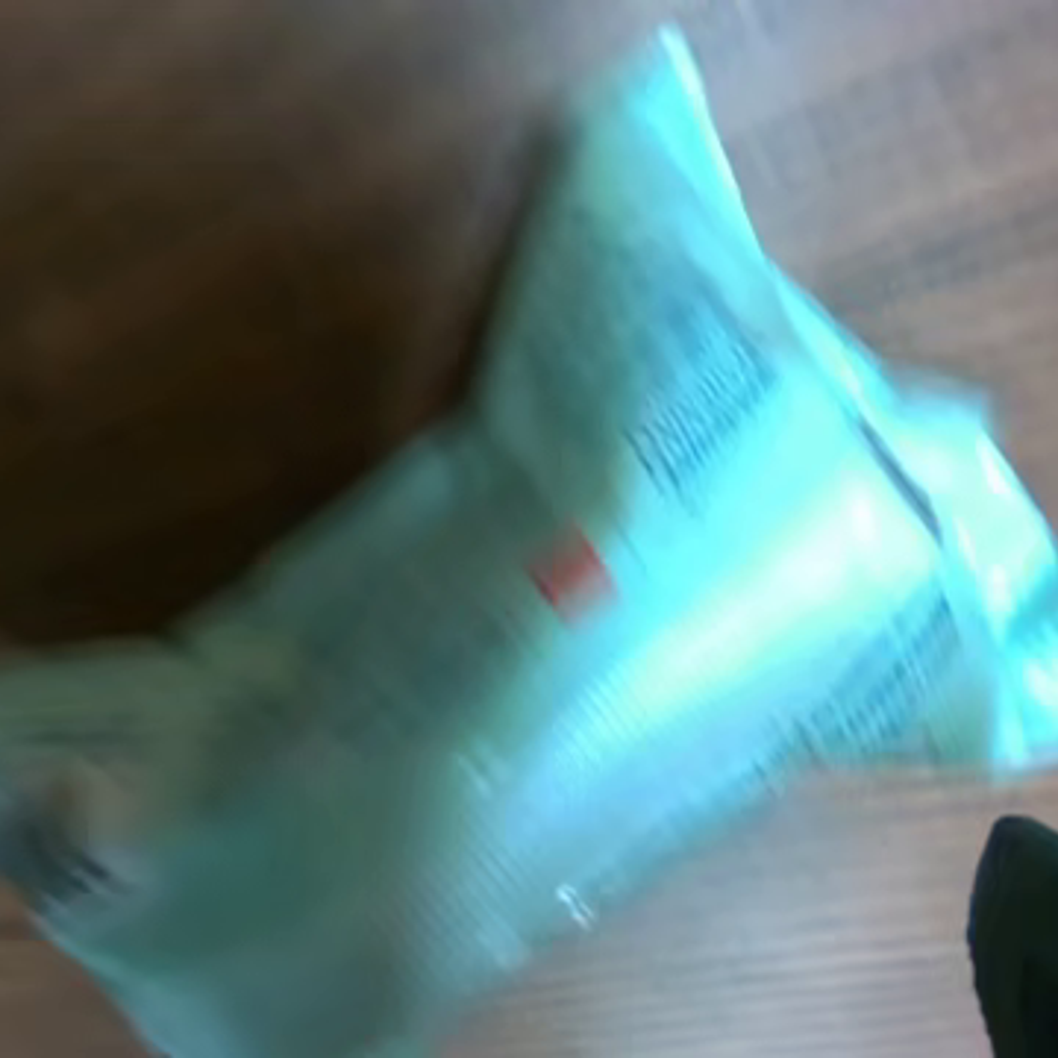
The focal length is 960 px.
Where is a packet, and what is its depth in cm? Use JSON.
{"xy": [697, 583], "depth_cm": 9.4}
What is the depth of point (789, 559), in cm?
9.3
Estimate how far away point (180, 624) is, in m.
0.126
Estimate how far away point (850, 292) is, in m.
0.111
